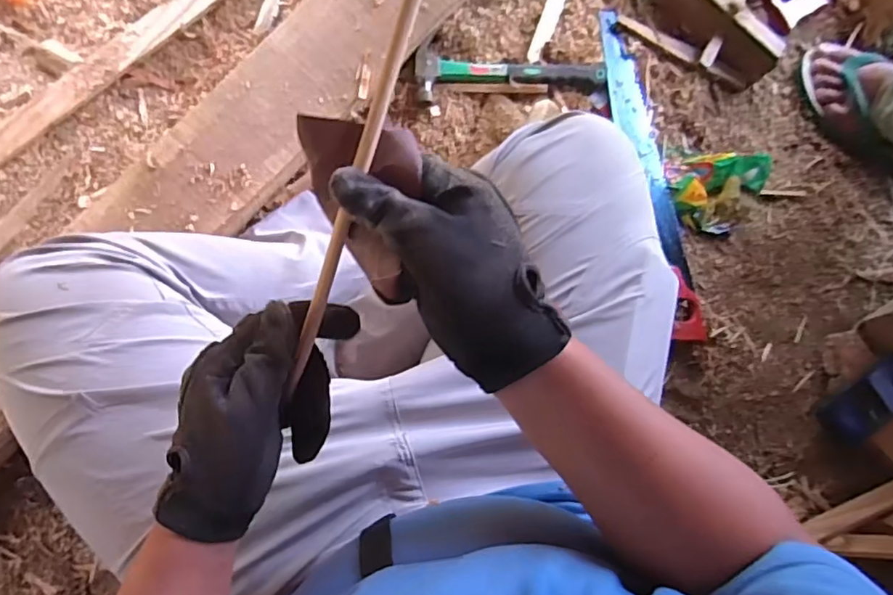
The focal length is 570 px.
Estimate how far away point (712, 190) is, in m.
0.774
